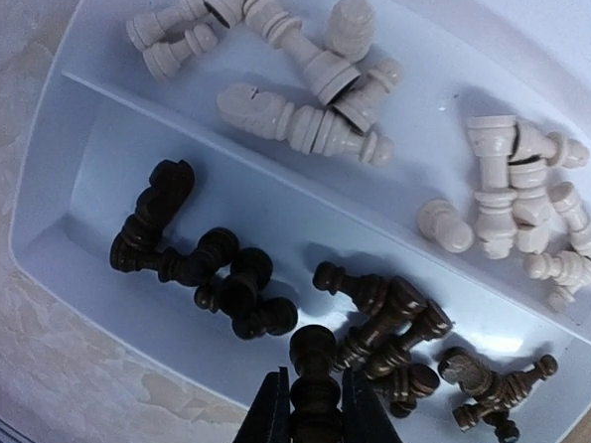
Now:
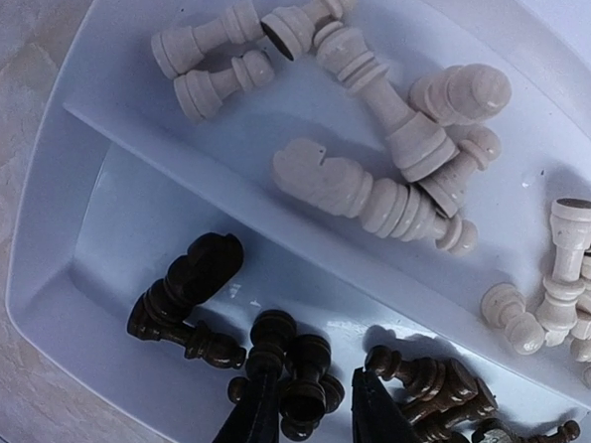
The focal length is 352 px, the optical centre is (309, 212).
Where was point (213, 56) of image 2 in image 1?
[172, 34]
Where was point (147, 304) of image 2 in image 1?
[124, 234]
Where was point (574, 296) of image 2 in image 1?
[506, 202]
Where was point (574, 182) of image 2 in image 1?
[491, 103]
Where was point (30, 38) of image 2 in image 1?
[31, 38]
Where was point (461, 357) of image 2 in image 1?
[406, 274]
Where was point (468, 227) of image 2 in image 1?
[383, 140]
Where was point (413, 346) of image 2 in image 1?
[358, 263]
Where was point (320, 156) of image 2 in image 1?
[251, 93]
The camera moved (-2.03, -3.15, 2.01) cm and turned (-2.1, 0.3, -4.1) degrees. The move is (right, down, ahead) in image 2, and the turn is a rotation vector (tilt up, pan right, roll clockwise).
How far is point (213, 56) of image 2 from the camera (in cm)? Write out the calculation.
Match in image 1: (172, 34)
Lens distortion: too large to triangulate
Estimated depth ≈ 9.6 cm
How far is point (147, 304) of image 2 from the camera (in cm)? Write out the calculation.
Match in image 1: (124, 234)
Lens distortion: too large to triangulate
Estimated depth ≈ 10.5 cm
